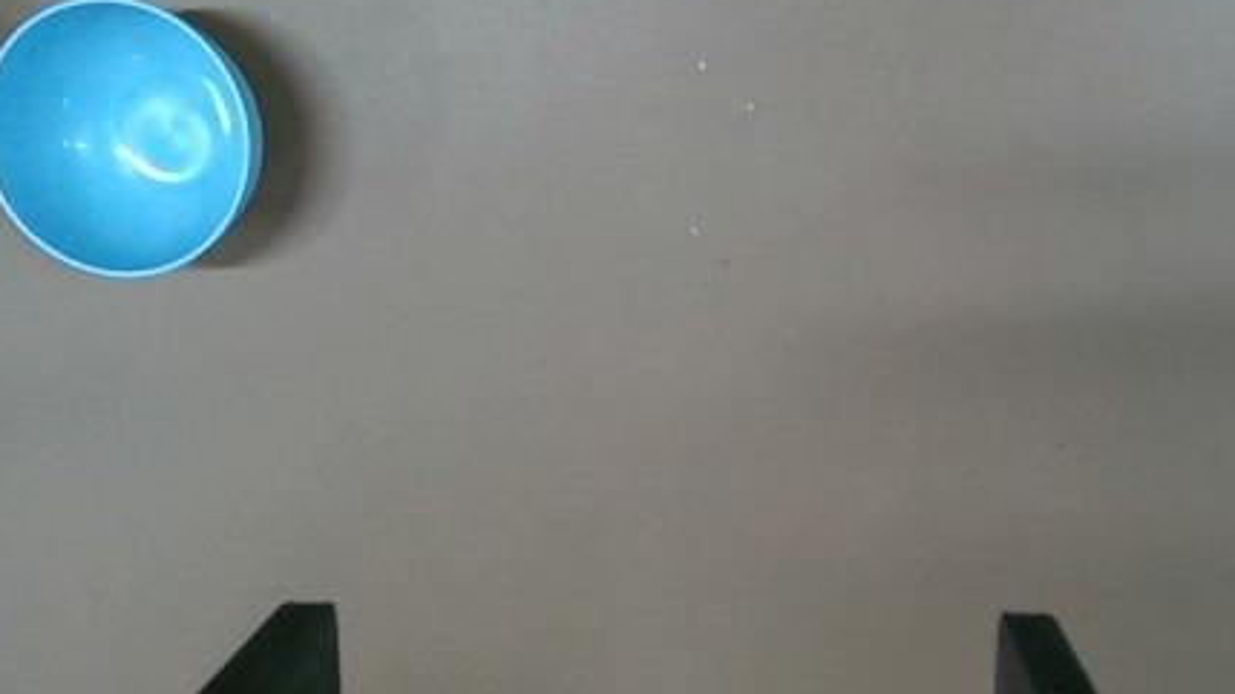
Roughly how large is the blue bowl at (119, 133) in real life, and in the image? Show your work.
Real size ≈ 13.1 cm
Opposite edges: (15, 33), (218, 237)
Apparent size = √((218 - 15)² + (237 - 33)²) = 288 px
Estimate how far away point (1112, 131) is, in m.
0.571
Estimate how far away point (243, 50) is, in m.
0.578
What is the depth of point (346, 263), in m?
0.594
